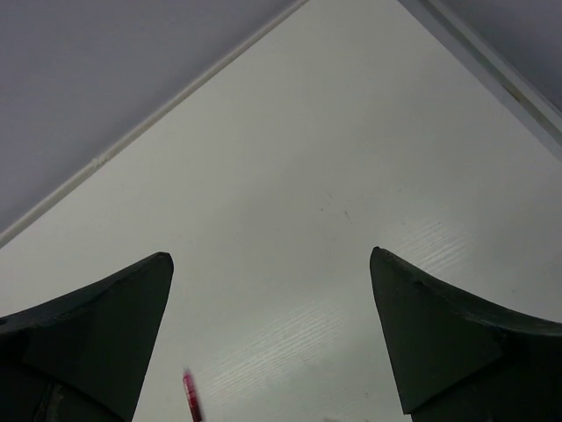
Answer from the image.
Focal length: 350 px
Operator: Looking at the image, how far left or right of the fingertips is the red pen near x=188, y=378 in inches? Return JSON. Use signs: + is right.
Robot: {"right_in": -4.3}
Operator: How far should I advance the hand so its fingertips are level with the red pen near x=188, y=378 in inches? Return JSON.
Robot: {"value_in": 1.3}
